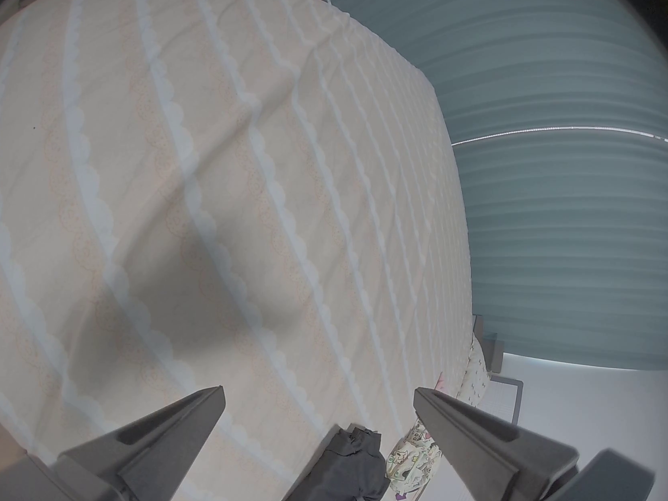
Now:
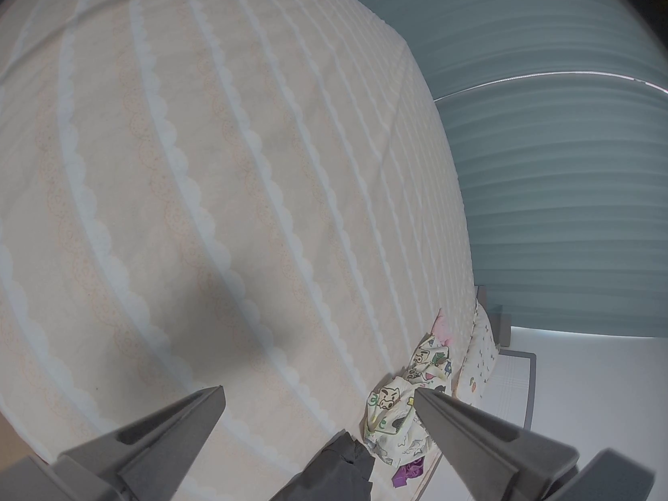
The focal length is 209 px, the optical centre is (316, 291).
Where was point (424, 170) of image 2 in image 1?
[442, 267]
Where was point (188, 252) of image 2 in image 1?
[317, 448]
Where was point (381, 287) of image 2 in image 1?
[402, 395]
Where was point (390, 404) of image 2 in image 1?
[401, 461]
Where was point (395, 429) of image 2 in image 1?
[404, 478]
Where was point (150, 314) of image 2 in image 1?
[302, 479]
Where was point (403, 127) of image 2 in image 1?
[432, 237]
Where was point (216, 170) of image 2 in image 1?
[328, 402]
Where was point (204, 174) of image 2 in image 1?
[322, 408]
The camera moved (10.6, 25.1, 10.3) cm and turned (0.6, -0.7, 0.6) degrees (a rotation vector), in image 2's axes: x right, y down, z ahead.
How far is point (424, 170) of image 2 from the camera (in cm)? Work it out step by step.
Same point in image 1: (442, 267)
Lens distortion: too large to triangulate
Depth by eye ≈ 47.5 cm
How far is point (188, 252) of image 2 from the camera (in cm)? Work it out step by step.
Same point in image 1: (317, 448)
Lens distortion: too large to triangulate
Depth by eye ≈ 14.4 cm
